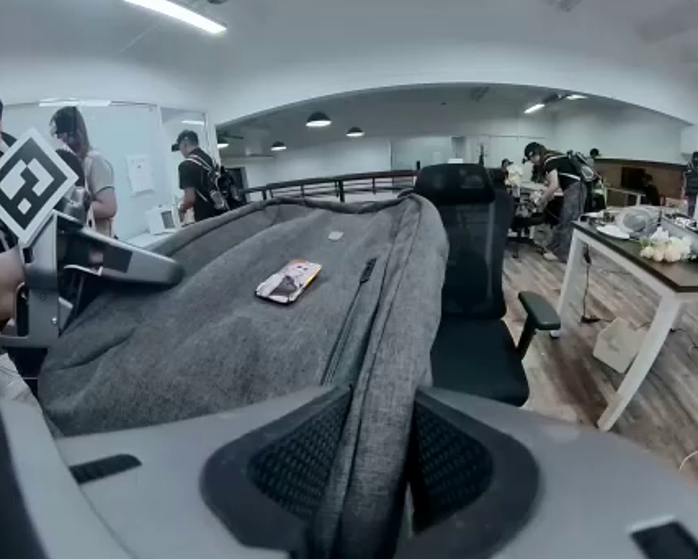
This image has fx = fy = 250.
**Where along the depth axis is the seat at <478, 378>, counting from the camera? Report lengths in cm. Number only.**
71

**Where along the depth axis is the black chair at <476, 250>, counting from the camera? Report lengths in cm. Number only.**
98

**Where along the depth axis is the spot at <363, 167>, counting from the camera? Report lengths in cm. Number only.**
510

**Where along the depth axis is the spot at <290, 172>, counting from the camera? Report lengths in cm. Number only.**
549

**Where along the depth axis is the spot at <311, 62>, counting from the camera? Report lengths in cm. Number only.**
286

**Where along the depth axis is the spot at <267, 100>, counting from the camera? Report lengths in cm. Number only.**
328

